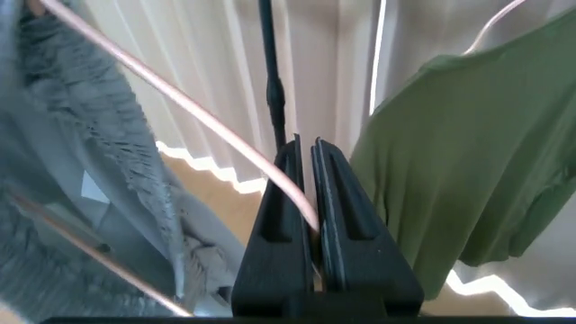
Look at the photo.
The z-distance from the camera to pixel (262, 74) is 74.4 centimetres.
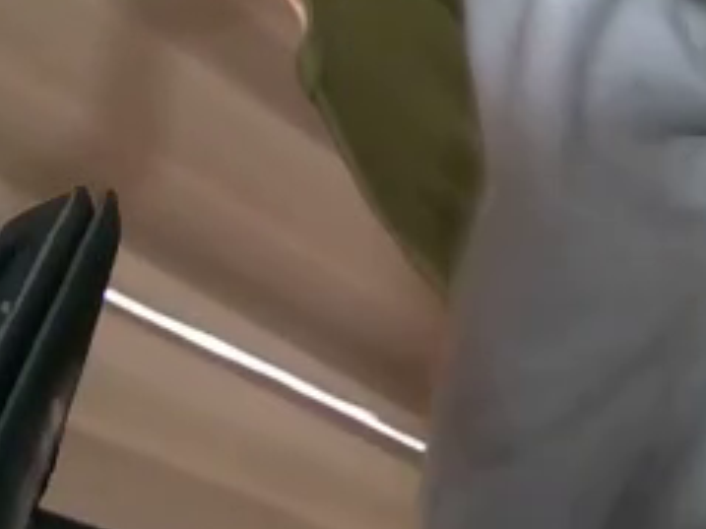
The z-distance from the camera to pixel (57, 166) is 68.2 centimetres.
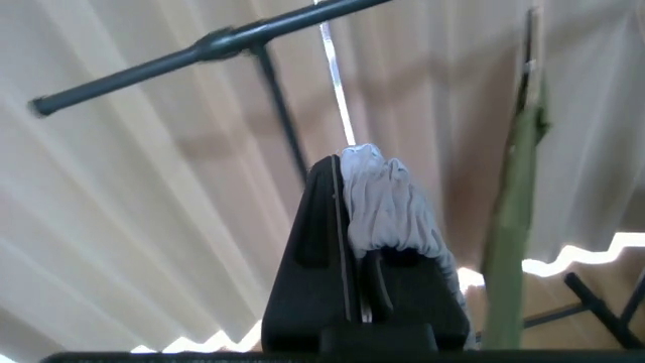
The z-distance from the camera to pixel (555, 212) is 95.7 centimetres.
